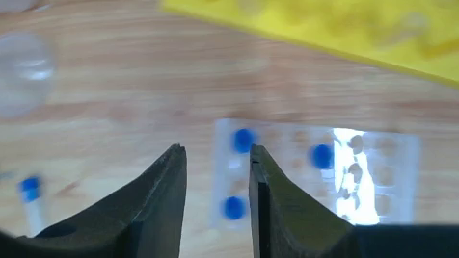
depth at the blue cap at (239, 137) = 0.313 m.
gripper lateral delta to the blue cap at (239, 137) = 0.009 m right.
